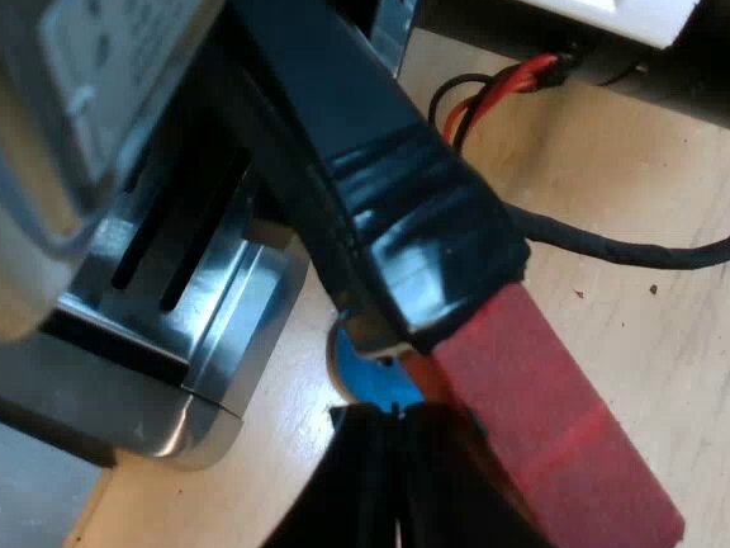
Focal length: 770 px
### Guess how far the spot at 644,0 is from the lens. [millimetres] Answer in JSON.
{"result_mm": 128}

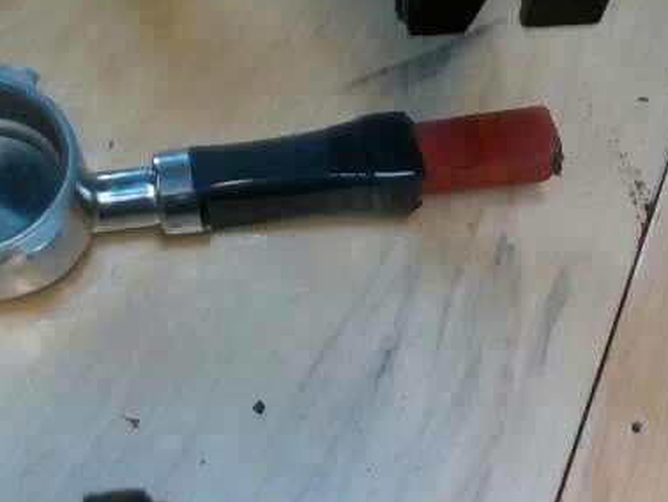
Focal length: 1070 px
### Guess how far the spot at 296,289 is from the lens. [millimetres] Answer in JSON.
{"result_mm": 340}

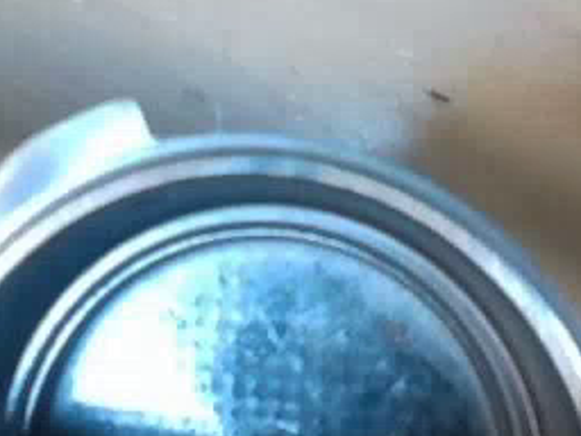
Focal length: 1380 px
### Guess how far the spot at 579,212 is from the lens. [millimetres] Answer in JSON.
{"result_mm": 252}

